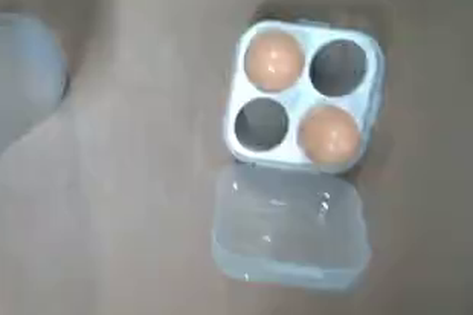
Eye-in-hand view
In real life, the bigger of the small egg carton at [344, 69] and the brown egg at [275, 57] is the small egg carton.
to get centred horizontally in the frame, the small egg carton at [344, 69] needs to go left.
